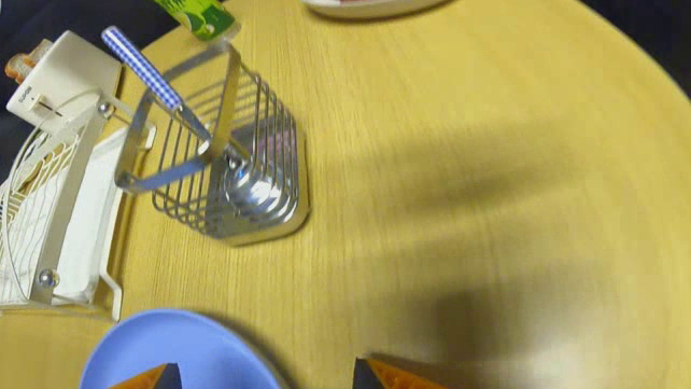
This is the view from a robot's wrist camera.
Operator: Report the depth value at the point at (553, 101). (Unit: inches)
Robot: 7.7 inches
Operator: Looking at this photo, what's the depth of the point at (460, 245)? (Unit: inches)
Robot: 6.9 inches
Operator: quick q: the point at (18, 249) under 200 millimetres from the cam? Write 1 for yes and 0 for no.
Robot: 0
